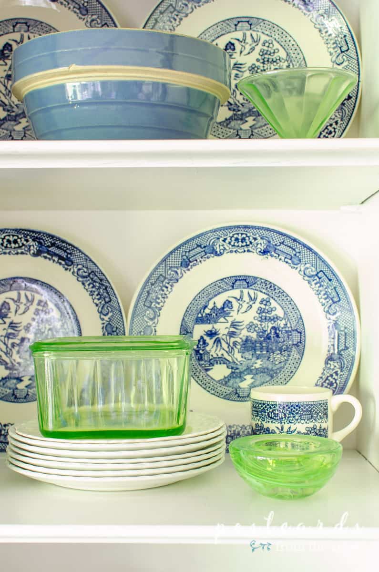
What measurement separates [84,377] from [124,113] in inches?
13.3

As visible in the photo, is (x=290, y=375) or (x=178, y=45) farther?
(x=290, y=375)

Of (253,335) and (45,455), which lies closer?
(45,455)

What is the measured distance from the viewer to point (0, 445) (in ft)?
3.18

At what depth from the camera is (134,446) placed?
74 cm

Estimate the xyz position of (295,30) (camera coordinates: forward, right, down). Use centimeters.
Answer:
(98, 17, -42)

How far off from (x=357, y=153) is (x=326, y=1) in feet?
1.31

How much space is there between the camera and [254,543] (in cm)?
69

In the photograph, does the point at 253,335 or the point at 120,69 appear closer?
the point at 120,69

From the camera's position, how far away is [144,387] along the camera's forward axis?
30.6 inches

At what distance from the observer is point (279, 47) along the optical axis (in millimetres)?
988

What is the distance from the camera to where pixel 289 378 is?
967mm

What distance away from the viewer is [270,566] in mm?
951

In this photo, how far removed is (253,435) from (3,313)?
0.45 metres

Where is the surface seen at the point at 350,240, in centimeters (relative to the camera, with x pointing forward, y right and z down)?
(101, 27, -8)

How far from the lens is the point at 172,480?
2.47ft

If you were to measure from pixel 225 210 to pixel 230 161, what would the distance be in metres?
0.29

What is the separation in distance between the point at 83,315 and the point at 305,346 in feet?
1.18

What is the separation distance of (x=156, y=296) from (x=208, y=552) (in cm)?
41

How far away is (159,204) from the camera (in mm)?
969

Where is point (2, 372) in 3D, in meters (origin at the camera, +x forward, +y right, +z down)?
(0.97, -0.30, 0.14)
